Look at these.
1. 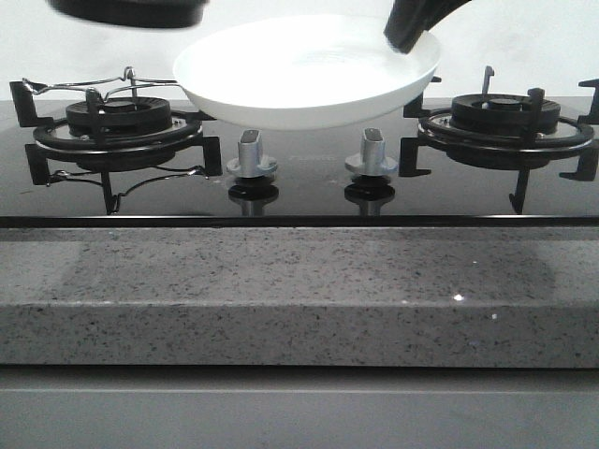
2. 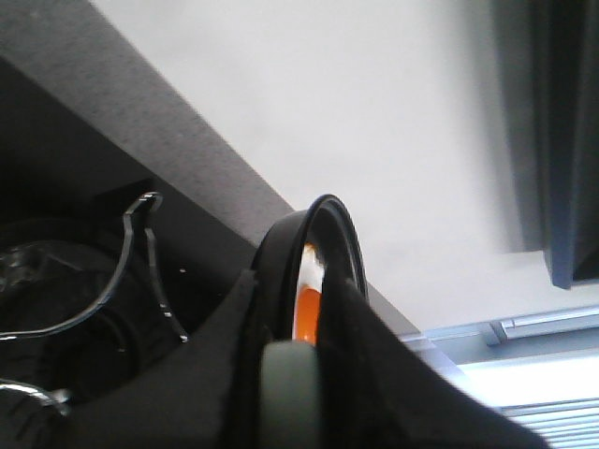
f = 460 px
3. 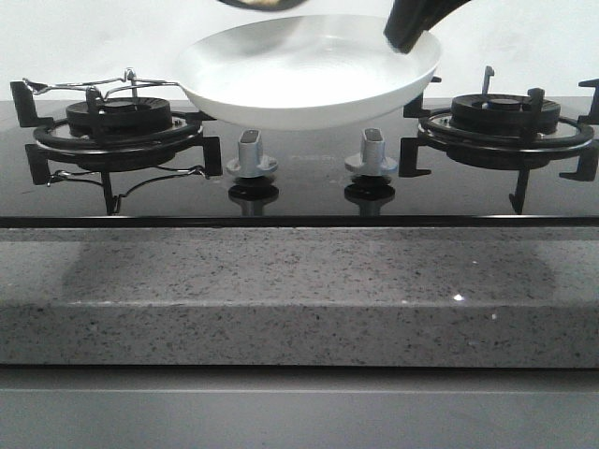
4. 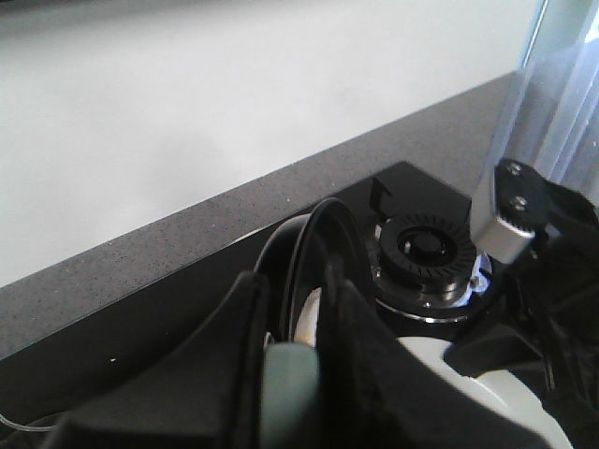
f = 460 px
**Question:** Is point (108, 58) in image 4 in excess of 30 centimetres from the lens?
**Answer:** Yes

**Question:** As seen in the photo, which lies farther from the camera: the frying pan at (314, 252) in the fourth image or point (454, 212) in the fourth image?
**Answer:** point (454, 212) in the fourth image

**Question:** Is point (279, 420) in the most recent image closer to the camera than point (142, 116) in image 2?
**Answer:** Yes

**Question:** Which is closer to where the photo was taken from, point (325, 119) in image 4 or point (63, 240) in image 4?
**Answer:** point (63, 240) in image 4

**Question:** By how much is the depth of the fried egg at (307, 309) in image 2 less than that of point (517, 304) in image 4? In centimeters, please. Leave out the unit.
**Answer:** 6.9

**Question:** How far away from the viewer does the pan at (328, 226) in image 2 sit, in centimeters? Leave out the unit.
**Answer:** 23.7

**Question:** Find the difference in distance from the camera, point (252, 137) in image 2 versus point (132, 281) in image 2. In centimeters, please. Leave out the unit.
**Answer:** 22.6

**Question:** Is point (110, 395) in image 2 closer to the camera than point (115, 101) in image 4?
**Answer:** Yes

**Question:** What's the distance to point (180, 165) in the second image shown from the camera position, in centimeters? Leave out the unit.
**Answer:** 43.5

